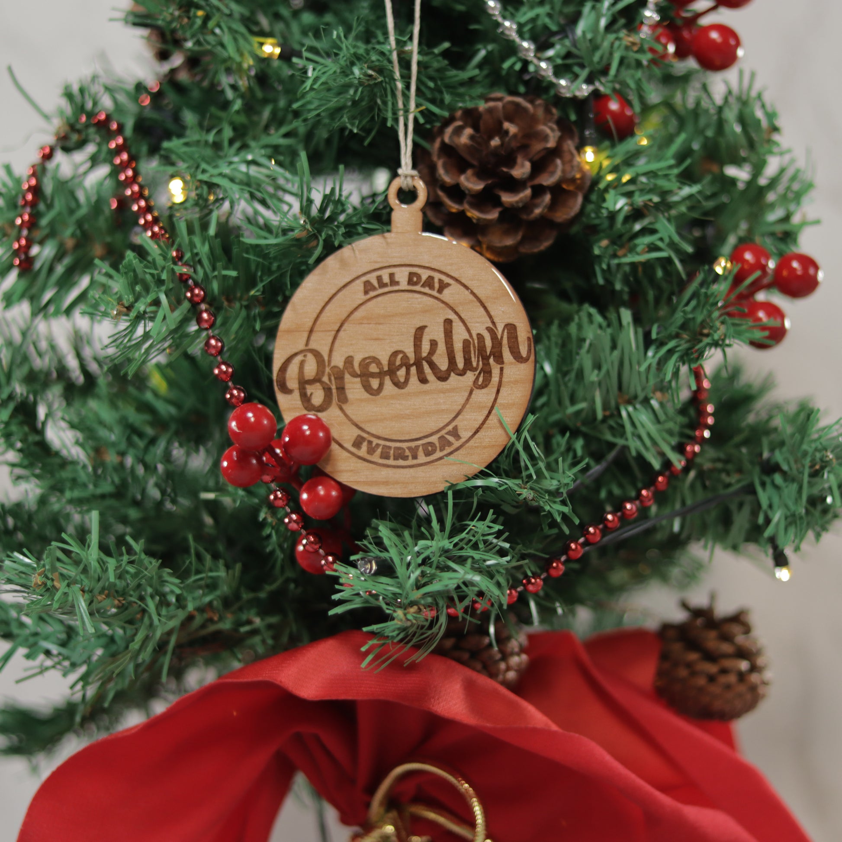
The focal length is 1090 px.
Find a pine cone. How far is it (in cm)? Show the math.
Position in the image: (504, 176)
Opposite edges: (435, 223), (573, 127)
Size in pixels = sqrt((573 - 435)**2 + (223 - 127)**2) = 168 px
Actual size ~ 5.1 cm
Distance = focal length * actual size / size in pixels = 1090 * 5.1 / 168 = 33.1 cm
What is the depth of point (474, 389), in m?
0.31
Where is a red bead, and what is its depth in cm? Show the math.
Position in the image: (306, 438)
Opposite edges: (306, 415), (306, 464)
Size in pixels = 464 - 415 = 49 px
Actual size ~ 1.4 cm
Distance = focal length * actual size / size in pixels = 1090 * 1.4 / 49 = 31.1 cm
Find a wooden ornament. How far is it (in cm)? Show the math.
Position in the image: (407, 357)
Opposite edges: (392, 183), (420, 493)
Size in pixels = sqrt((420 - 392)**2 + (493 - 183)**2) = 311 px
Actual size ~ 8.9 cm
Distance = focal length * actual size / size in pixels = 1090 * 8.9 / 311 = 31.2 cm
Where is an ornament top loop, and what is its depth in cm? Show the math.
Position in the image: (407, 211)
Opposite edges: (405, 233), (413, 175)
Size in pixels = sqrt((413 - 405)**2 + (233 - 175)**2) = 59 px
Actual size ~ 1.7 cm
Distance = focal length * actual size / size in pixels = 1090 * 1.7 / 59 = 31.4 cm
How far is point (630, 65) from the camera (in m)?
0.35
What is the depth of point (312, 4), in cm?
37.7
